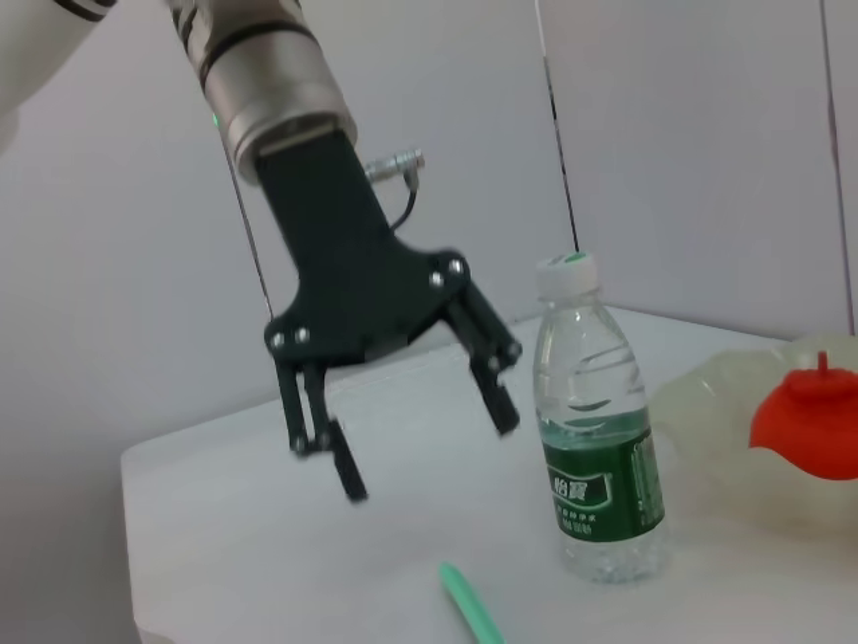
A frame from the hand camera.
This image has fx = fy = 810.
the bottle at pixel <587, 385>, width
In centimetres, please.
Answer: Somewhere near 5.7 centimetres.
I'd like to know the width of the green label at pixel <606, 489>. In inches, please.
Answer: That'd be about 2.2 inches.
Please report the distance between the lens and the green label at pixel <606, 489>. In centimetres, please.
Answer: Somewhere near 42.4 centimetres.
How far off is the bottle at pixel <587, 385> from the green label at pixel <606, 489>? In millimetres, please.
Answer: Roughly 55 millimetres.
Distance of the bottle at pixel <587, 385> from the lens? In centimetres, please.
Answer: Roughly 42.3 centimetres from the viewpoint.
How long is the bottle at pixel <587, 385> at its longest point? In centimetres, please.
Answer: It comes to about 17.8 centimetres.
